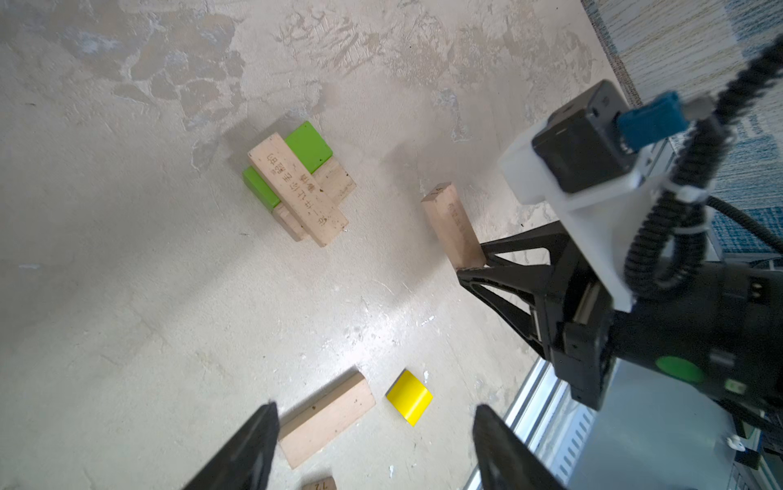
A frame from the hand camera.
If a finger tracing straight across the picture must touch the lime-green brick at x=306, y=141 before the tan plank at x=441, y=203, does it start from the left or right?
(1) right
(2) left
2
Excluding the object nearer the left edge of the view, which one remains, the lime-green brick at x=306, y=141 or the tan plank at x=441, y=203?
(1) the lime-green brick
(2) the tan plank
2
